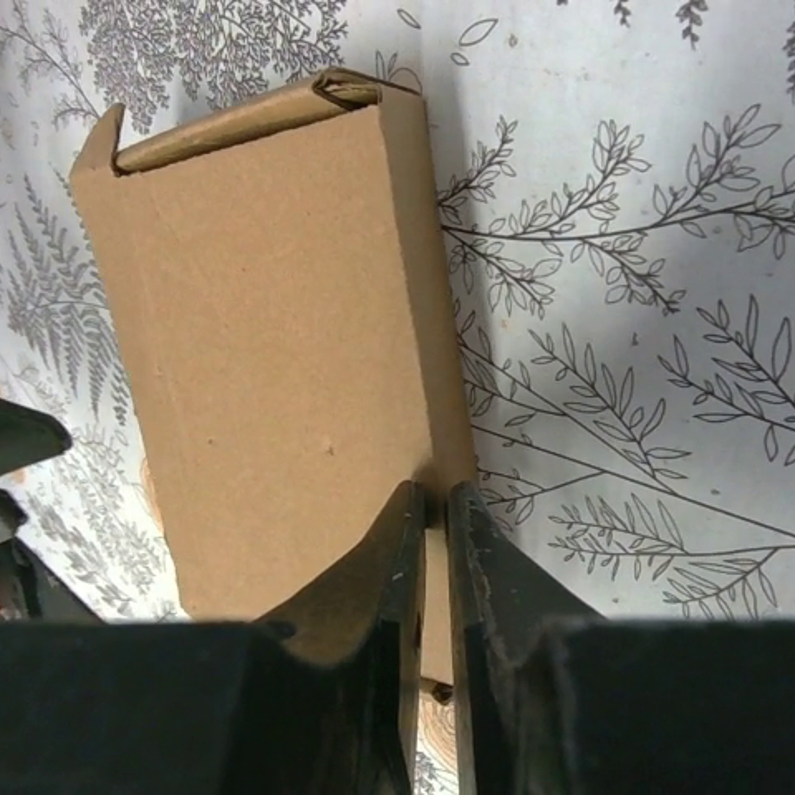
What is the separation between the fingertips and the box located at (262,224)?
6.8 centimeters

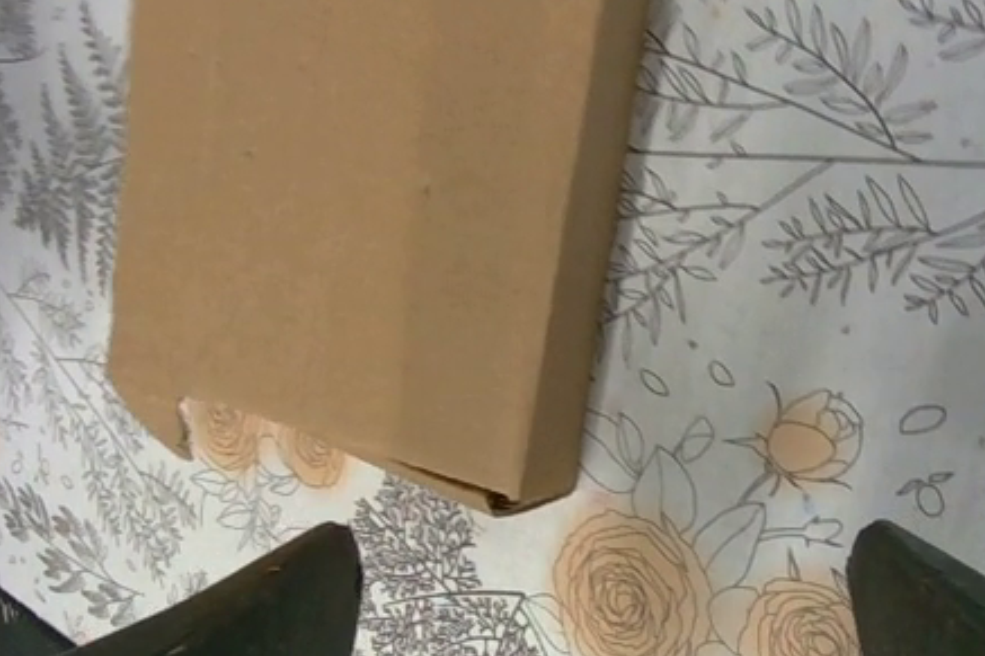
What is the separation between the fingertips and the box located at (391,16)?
10.7 centimeters

